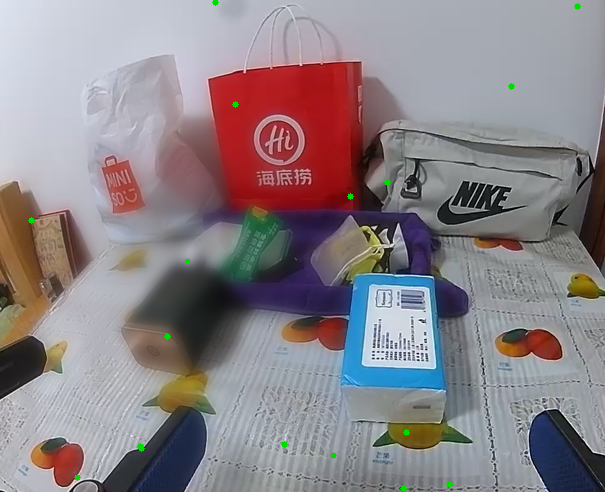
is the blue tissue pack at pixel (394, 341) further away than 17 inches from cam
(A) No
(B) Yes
(A) No
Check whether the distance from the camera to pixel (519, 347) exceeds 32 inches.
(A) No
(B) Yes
(A) No
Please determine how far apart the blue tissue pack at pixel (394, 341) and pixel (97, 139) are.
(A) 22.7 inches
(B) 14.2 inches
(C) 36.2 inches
(A) 22.7 inches
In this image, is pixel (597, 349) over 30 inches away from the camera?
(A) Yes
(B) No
(B) No
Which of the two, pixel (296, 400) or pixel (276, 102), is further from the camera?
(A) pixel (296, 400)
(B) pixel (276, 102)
(B) pixel (276, 102)
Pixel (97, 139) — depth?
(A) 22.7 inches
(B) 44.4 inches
(A) 22.7 inches
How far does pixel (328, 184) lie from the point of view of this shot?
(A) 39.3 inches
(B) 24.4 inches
(B) 24.4 inches
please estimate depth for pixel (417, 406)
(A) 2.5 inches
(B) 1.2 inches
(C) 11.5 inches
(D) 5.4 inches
(C) 11.5 inches
